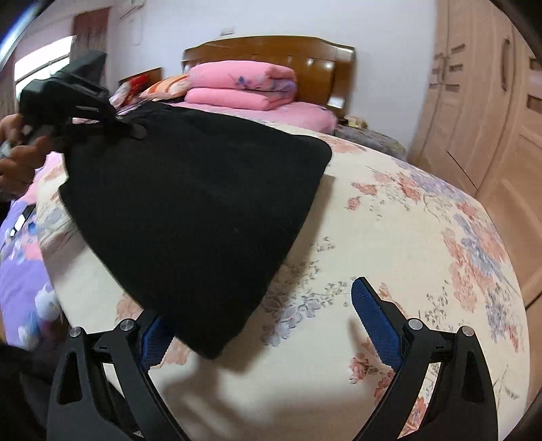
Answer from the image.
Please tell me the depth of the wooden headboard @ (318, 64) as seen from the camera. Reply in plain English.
The image puts the wooden headboard @ (318, 64) at a depth of 121.9cm.
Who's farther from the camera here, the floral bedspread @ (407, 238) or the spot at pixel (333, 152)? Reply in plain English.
Between the floral bedspread @ (407, 238) and the spot at pixel (333, 152), the more distant from the lens is the spot at pixel (333, 152).
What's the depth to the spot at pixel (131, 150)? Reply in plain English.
The image puts the spot at pixel (131, 150) at a depth of 15.6cm.
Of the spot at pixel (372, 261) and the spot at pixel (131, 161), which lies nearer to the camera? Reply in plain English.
In the comparison between the spot at pixel (372, 261) and the spot at pixel (131, 161), the closer to the camera is the spot at pixel (131, 161).
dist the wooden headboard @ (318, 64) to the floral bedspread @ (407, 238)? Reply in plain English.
The vector from the wooden headboard @ (318, 64) to the floral bedspread @ (407, 238) has a length of 160.4cm.
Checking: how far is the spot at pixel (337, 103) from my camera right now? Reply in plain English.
The camera sees the spot at pixel (337, 103) at a depth of 135.3cm.
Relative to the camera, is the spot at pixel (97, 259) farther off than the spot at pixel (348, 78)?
no
